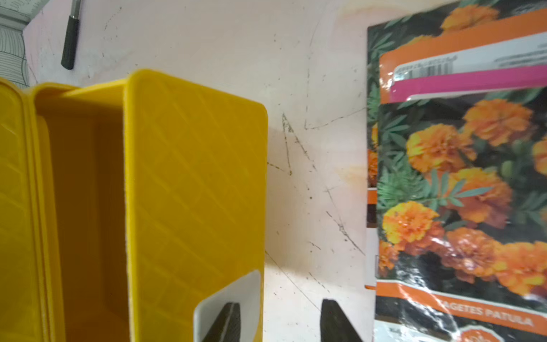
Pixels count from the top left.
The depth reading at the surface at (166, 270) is 83 mm.
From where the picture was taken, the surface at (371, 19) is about 169 mm away.
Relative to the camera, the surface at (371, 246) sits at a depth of 174 mm.
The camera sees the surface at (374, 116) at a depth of 169 mm.
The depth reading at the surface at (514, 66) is 126 mm.
